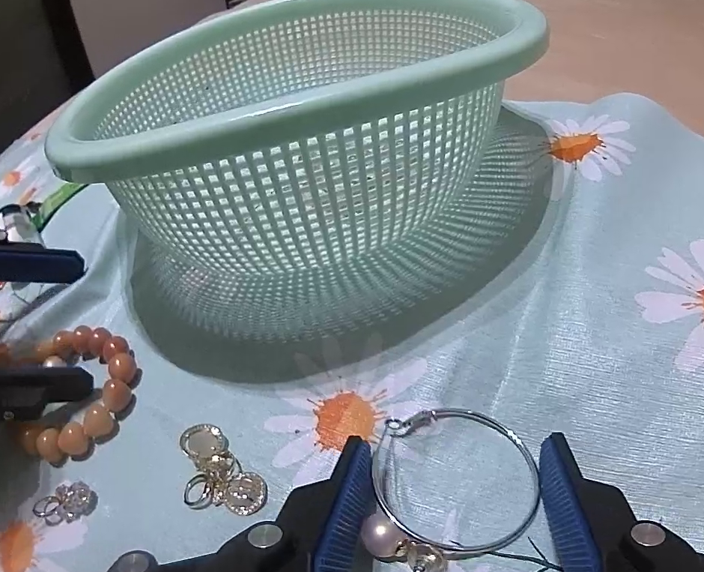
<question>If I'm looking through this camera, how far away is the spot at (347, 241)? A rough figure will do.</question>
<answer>roughly 16 cm</answer>
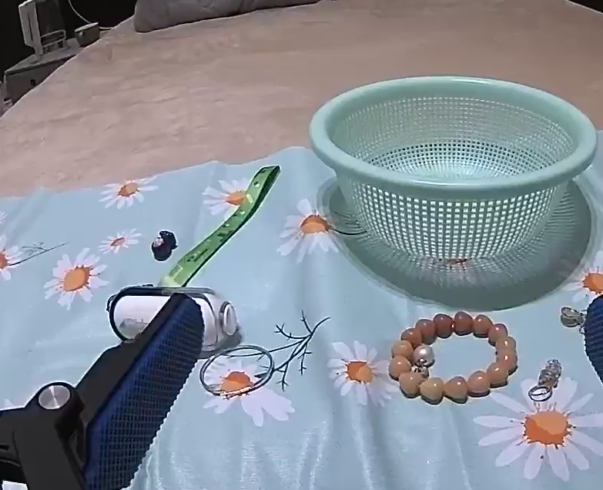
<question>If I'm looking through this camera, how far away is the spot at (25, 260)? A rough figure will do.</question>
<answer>roughly 38 cm</answer>
